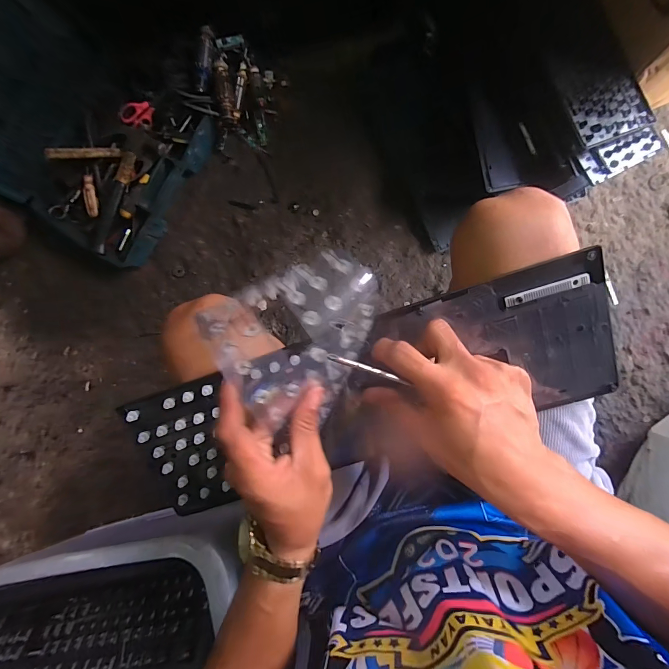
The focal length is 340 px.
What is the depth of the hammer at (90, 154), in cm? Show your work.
Opposite edges: (45, 148), (135, 179)
Physical size across the line of sight ≈ 20.8 cm
Size in pixels = √((135 - 45)² + (179 - 148)²) = 95 px
Depth = focal length · physical size / size in pixels = 340 · 20.8 / 95 = 74.4 cm
